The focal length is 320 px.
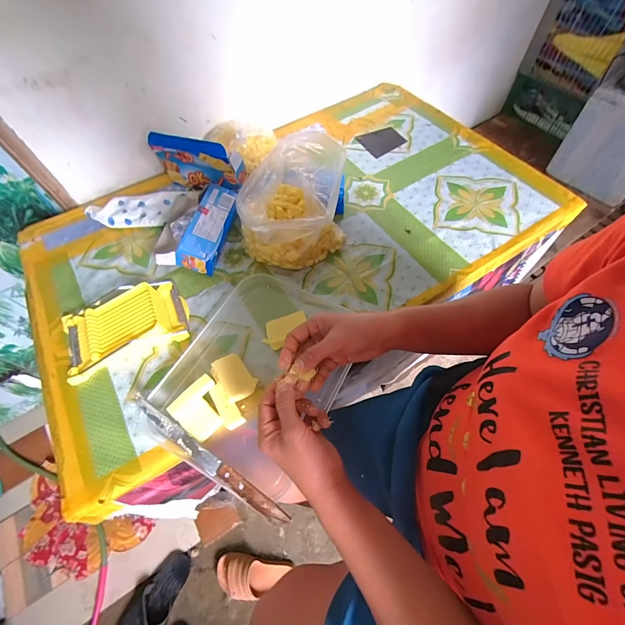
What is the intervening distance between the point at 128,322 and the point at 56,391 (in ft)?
0.471

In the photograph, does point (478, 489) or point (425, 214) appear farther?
point (425, 214)

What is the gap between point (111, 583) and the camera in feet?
3.206

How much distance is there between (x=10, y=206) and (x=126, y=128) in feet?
1.080

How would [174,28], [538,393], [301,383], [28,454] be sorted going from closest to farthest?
1. [538,393]
2. [301,383]
3. [174,28]
4. [28,454]

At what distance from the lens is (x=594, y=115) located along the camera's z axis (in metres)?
0.907

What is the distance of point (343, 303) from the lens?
547mm

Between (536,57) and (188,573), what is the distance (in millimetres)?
2115

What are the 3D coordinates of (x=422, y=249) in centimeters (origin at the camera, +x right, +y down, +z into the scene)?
(21.0, -12.0, 60.4)

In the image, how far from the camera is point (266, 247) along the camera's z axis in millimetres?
546

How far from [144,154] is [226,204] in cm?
27.6

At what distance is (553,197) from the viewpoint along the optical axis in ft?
2.093

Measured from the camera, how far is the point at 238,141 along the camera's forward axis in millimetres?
664

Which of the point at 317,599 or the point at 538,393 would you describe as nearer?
the point at 538,393

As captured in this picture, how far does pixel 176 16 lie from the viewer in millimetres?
598

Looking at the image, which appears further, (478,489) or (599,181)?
(599,181)

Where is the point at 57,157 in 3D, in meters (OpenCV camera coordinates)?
(-0.504, -0.306, 0.625)

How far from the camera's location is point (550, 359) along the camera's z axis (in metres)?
0.234

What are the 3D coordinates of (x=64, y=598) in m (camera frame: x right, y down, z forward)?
(-0.757, 0.871, 0.963)

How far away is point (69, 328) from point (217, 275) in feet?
0.855

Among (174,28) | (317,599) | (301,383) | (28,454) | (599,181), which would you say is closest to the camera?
(301,383)

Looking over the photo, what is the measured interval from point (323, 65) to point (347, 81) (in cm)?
11.8

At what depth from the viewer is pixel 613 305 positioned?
0.708 ft
